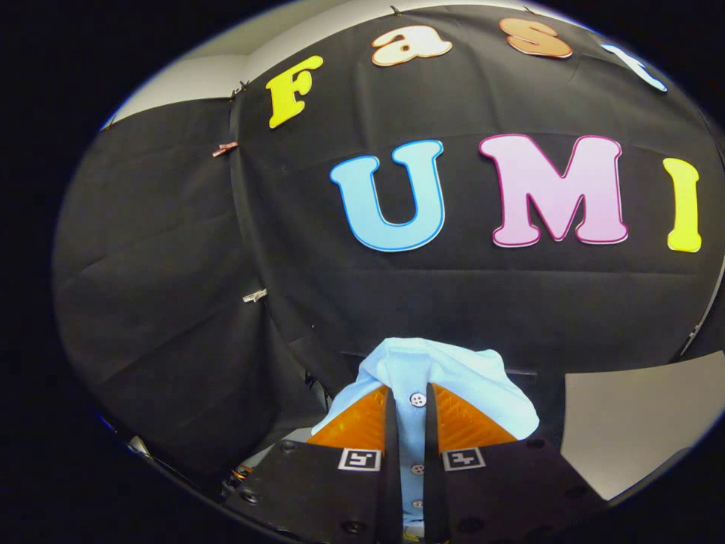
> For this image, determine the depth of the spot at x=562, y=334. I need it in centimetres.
51.1 centimetres
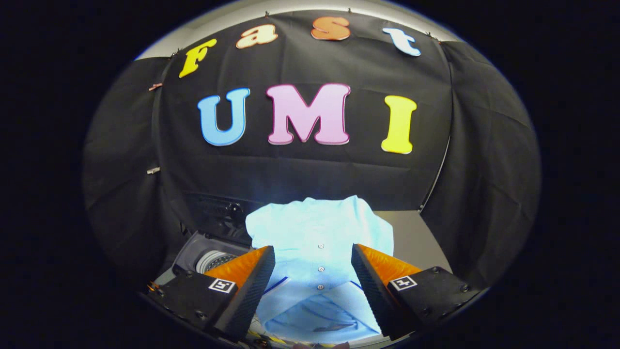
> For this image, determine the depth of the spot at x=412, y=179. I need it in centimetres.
71.4 centimetres
